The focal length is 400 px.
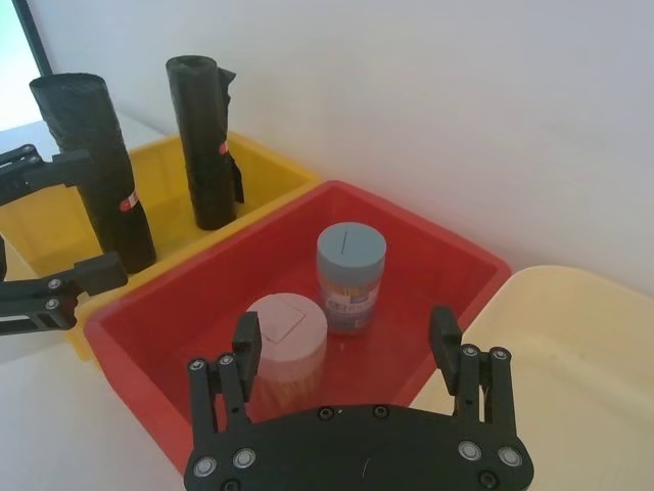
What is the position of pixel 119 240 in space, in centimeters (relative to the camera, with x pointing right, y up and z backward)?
(-17.6, 0.4, -33.5)

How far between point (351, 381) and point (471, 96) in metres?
0.233

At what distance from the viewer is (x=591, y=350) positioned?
301 millimetres

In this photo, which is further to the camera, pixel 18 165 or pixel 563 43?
pixel 563 43

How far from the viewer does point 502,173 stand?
0.316 meters

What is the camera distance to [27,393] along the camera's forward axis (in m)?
0.276

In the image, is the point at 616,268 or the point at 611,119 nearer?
the point at 611,119

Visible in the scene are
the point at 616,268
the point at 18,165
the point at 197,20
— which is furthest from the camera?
the point at 197,20

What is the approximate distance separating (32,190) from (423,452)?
227 millimetres

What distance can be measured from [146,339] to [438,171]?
26.7cm

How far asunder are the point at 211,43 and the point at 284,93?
0.364ft

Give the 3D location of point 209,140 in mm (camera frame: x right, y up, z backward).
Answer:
(-104, 91, -350)

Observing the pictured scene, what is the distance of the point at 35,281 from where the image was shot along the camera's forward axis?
0.166 m

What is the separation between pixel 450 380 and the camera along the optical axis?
147 mm

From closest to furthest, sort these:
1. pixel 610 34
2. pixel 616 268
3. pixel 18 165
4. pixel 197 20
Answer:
1. pixel 18 165
2. pixel 610 34
3. pixel 616 268
4. pixel 197 20

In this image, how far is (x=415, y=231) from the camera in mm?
329

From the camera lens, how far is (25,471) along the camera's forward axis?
0.793 feet

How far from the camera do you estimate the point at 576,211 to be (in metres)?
0.292

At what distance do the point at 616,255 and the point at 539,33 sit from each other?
16.4 centimetres

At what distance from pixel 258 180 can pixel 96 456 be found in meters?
0.276

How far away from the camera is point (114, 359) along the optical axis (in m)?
0.220

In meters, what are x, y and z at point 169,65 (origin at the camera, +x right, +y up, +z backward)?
(-0.128, 0.144, -0.320)

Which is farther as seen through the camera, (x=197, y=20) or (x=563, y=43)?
(x=197, y=20)
